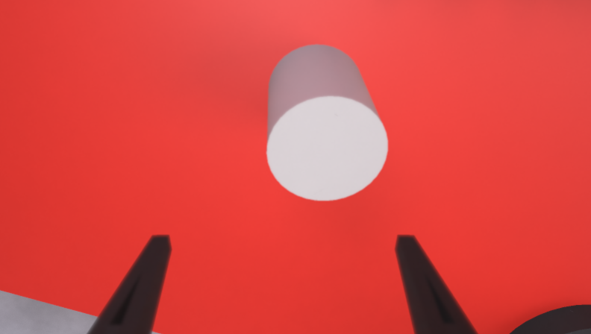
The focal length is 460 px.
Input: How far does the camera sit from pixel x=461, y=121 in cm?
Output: 21.4 cm
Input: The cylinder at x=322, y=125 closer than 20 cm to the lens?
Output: yes
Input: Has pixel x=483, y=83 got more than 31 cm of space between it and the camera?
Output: no
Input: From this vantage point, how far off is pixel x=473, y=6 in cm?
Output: 18.6 cm
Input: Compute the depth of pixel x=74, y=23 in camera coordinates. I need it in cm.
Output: 18.3 cm
